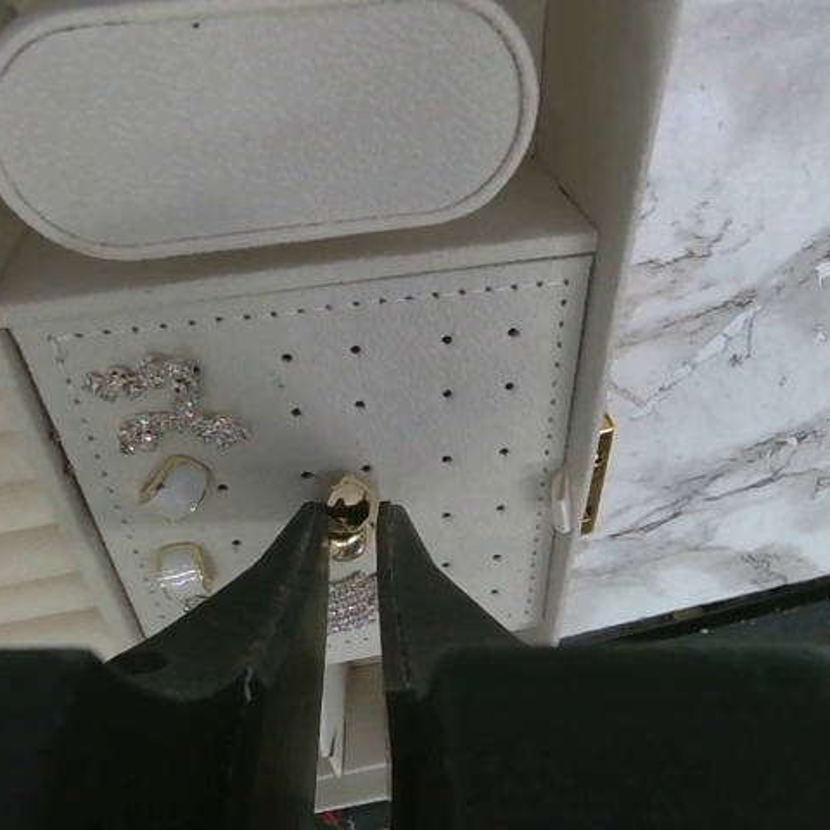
Q1. Straight-line distance, gripper fingertips to the gold ball stud at (348, 497)? I need it in cm. Format: JSON
A1. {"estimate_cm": 0.5}

